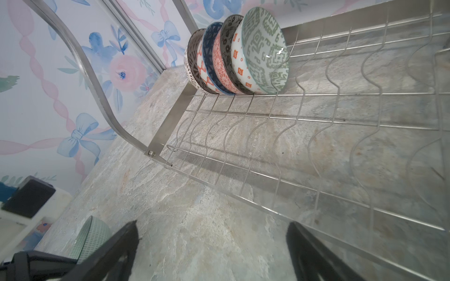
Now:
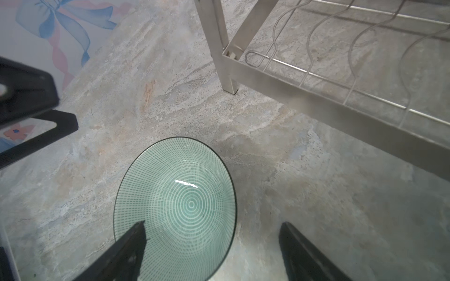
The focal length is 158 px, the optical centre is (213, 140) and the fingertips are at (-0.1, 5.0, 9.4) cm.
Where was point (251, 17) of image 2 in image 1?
[162, 128]
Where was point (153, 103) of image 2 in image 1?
[127, 184]
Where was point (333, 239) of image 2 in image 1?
[213, 254]
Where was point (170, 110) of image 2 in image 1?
[136, 187]
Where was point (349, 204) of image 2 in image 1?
[222, 227]
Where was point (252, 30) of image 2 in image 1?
[165, 134]
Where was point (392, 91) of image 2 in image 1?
[244, 149]
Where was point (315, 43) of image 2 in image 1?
[211, 128]
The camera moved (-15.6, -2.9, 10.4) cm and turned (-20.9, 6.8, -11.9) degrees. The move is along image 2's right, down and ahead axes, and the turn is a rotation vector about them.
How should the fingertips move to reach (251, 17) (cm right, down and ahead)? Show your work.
In image 1: (162, 128)
Lens distortion: small
With the camera's turn undone = (162, 128) rotated by (20.9, -6.8, 11.9) degrees = (144, 49)
Parallax in x = 144 - 251 = -107 px
Pixels from centre = 144 - 213 = -69 px
Depth = (focal length * move right - pixels from centre * move ahead) / parallax = (158 * (-15.6) - (-69) * 10.4) / (-107) = (-2464.8 - (-717.6)) / (-107) = -1747.2 / (-107) = 16.3 cm
Right of the camera ~ 4.0 cm
Down from the camera ~ -12.0 cm
Offset = (right, down, depth) - fingertips = (4.0, -12.0, 16.3) - (-0.1, 5.0, 9.4) = (4.1, -17.0, 6.9) cm
If I closed now, would that point be between the fingertips? no
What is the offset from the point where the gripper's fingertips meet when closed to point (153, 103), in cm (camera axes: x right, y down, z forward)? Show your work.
In image 1: (127, 184)
Lens distortion: small
With the camera's turn undone = (127, 184) rotated by (20.9, -6.8, 11.9) degrees = (101, 105)
Parallax in x = 101 - 153 = -52 px
Pixels from centre = 101 - 213 = -112 px
Depth = (focal length * move right - pixels from centre * move ahead) / parallax = (158 * (-15.6) - (-112) * 10.4) / (-52) = (-2464.8 - (-1164.8)) / (-52) = -1300 / (-52) = 25.0 cm
Right of the camera ~ -9.5 cm
Down from the camera ~ -5.6 cm
Offset = (right, down, depth) - fingertips = (-9.5, -5.6, 25.0) - (-0.1, 5.0, 9.4) = (-9.4, -10.6, 15.6) cm
If I closed now, would that point be between the fingertips? no
